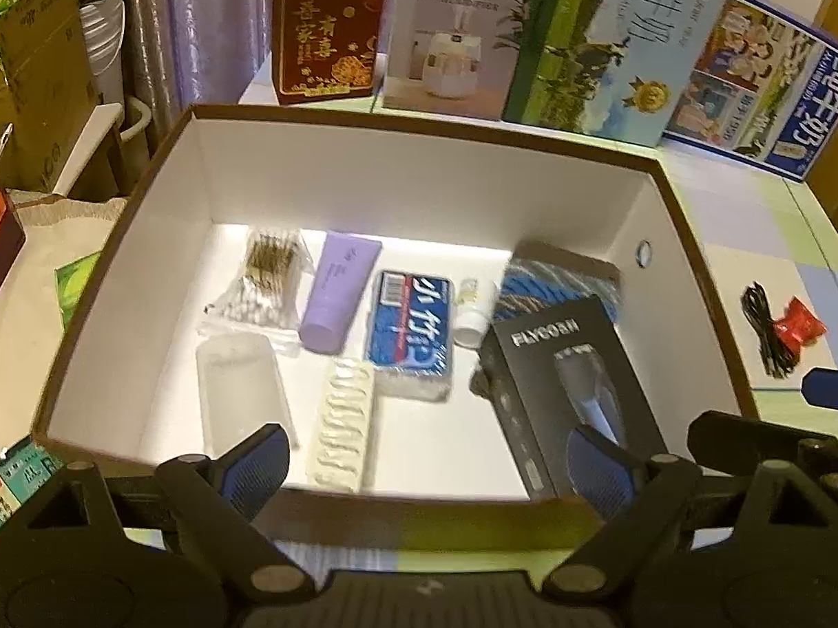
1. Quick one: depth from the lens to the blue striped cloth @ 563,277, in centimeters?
38.2 cm
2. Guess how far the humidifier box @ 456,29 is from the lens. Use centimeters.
45.6 cm
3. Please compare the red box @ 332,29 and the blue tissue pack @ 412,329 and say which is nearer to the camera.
the blue tissue pack
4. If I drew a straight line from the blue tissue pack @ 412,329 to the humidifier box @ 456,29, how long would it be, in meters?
0.318 m
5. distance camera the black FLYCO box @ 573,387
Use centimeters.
29.0 cm
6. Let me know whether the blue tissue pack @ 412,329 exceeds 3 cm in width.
yes
